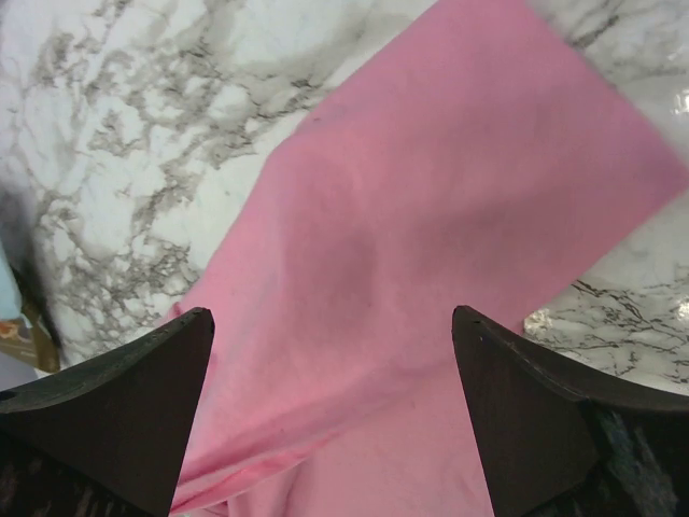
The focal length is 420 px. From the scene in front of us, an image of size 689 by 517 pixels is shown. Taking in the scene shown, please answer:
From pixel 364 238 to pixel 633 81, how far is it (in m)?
0.148

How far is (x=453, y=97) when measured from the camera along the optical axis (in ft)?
0.689

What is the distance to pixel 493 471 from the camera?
108 mm

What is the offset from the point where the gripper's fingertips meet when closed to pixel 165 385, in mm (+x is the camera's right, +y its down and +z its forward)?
(-42, 13, -39)

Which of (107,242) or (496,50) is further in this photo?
(107,242)

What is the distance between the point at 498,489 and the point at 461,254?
140 mm

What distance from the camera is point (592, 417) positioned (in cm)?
6.4

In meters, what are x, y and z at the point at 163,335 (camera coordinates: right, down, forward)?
(-0.050, 0.020, 0.114)

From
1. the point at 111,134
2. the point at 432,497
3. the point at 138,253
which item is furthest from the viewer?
the point at 138,253

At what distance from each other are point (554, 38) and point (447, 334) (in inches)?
6.18

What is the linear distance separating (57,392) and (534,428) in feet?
0.301

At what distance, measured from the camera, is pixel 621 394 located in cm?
7.0

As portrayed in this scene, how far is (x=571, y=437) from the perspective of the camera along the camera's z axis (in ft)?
0.229

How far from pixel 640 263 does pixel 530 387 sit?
152 millimetres

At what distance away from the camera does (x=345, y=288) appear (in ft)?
0.856

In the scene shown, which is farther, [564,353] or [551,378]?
[564,353]

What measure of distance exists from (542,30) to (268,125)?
0.176m

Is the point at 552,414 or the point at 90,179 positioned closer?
the point at 552,414

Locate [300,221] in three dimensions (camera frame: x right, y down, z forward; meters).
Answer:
(-0.029, -0.024, 0.262)

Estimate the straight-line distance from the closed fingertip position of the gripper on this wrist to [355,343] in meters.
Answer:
0.120

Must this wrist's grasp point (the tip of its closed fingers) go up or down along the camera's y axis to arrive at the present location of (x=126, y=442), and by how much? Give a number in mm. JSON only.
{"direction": "down", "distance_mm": 20}

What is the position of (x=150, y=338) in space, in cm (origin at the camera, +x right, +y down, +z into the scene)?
(-5.2, 2.1, 11.2)

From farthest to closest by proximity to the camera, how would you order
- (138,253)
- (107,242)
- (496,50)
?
1. (107,242)
2. (138,253)
3. (496,50)

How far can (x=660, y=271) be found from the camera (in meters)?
0.193

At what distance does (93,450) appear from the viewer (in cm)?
7.9

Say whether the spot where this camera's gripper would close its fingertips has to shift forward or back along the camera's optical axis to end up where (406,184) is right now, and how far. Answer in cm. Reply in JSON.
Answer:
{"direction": "forward", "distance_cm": 8.1}

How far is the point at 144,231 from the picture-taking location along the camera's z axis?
1.336 ft
